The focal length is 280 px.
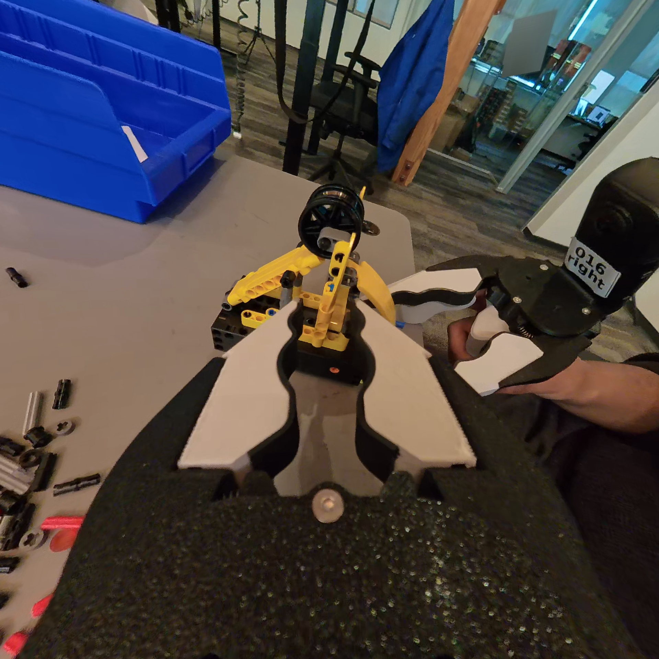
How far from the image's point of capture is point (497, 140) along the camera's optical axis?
449.4 centimetres

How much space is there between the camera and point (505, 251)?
2.25 metres

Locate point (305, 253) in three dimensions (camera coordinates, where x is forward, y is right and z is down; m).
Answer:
(0.150, -0.013, -0.042)

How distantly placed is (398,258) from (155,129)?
0.35 m

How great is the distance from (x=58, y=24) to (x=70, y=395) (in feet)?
1.34

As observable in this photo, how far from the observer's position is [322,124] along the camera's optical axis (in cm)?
217.5

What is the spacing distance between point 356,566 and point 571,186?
3.13 m

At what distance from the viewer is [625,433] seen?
273 mm

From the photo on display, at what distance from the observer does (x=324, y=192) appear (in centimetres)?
12.9

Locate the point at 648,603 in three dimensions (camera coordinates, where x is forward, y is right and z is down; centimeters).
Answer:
(17.6, 20.3, 17.4)

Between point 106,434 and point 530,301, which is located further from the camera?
point 530,301

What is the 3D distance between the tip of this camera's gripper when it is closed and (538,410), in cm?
31.2

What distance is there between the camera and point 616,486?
0.23 meters

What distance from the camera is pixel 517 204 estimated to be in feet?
10.26

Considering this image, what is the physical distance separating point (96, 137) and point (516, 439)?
28.8 centimetres

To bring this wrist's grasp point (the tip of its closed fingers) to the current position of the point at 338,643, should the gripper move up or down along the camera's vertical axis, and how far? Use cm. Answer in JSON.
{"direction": "down", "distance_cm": 5.7}

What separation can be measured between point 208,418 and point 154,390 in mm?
119

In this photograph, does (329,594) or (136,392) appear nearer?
(329,594)

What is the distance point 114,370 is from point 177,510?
15.2cm

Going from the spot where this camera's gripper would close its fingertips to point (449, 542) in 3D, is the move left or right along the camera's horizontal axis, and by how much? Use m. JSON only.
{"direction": "right", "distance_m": 0.020}

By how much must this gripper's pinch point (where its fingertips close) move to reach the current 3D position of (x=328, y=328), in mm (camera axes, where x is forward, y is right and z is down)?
(15, -1, 14)

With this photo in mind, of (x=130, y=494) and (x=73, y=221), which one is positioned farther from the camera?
(x=73, y=221)

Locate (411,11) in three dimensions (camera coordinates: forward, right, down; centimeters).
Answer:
(456.1, 134.5, -525.1)

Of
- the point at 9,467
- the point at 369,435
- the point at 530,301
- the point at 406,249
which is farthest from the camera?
the point at 406,249

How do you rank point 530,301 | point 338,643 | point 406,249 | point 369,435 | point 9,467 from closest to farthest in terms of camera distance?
1. point 338,643
2. point 369,435
3. point 9,467
4. point 530,301
5. point 406,249

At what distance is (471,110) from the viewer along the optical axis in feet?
12.21

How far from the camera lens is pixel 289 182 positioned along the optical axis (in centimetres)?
38.0
